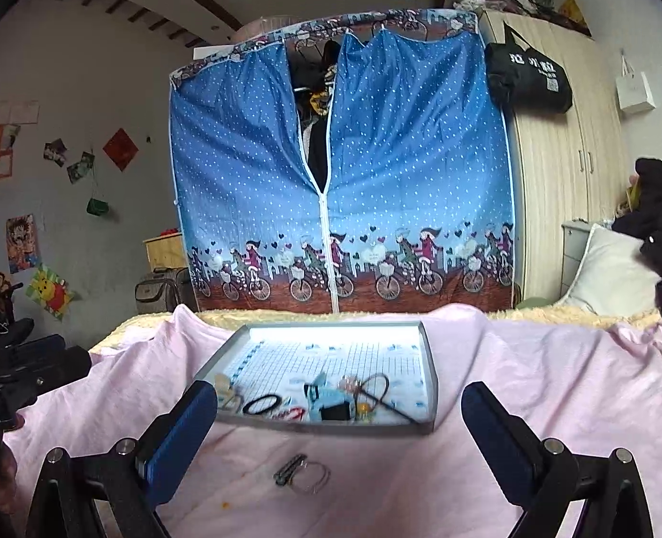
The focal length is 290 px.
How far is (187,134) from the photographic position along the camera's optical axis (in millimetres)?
1259

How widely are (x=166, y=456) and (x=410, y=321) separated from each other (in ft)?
1.636

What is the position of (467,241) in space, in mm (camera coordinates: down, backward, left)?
(-118, -1063, -530)

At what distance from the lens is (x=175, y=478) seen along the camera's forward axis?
6.0 cm

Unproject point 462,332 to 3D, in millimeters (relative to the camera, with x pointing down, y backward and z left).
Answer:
(117, -507, -250)

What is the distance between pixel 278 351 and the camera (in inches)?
20.37

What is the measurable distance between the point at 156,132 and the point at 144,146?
25.5 centimetres

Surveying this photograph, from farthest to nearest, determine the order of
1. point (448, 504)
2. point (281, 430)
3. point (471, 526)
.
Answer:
1. point (281, 430)
2. point (448, 504)
3. point (471, 526)

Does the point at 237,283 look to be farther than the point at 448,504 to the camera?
Yes

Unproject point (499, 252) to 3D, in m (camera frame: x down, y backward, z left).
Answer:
(-0.085, -1.078, -0.699)

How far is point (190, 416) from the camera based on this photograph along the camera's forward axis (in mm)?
77

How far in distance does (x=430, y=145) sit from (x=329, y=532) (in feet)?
3.817

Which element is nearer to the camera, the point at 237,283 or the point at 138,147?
the point at 237,283

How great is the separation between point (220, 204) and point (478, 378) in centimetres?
125.4

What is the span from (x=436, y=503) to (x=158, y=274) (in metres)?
1.740

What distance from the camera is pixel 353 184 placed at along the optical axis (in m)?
1.126

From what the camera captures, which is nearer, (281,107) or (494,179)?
(494,179)

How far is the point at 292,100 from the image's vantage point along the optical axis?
44.31 inches

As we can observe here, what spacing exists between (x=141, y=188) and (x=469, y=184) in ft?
8.839

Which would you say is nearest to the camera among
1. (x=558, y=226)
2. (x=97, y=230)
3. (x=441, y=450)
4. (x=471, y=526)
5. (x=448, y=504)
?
(x=471, y=526)

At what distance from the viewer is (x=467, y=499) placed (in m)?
0.185

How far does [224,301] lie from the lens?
138.0 cm

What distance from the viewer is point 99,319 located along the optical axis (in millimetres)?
1759
